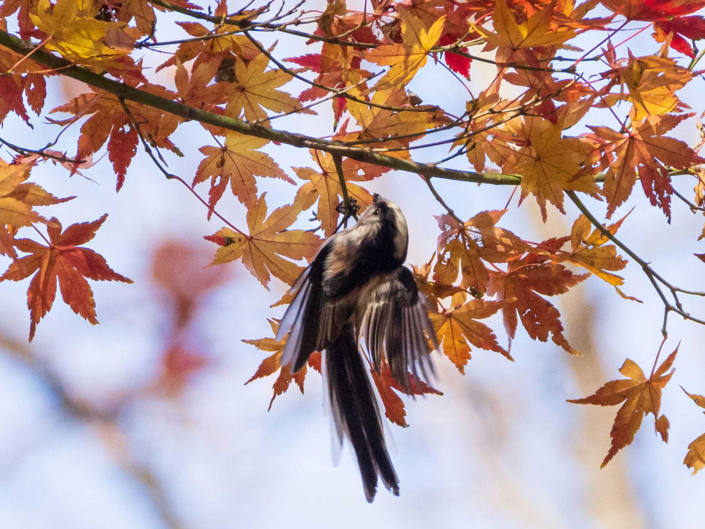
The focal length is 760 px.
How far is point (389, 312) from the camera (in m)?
0.341
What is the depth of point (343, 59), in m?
0.326
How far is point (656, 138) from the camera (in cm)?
30.8
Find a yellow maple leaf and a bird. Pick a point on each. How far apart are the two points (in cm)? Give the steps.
Yellow maple leaf: pixel (634, 403), depth ≈ 34.6 cm
Bird: pixel (358, 314), depth ≈ 34.4 cm
Offset across the image ≈ 13.3 cm
Depth offset = 34.6 - 34.4 = 0.2 cm
Total distance = √(offset across the image² + depth offset²) = √(13.3² + 0.2²) = 13.3 cm
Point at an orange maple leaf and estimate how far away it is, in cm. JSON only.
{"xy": [119, 126], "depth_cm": 31.8}
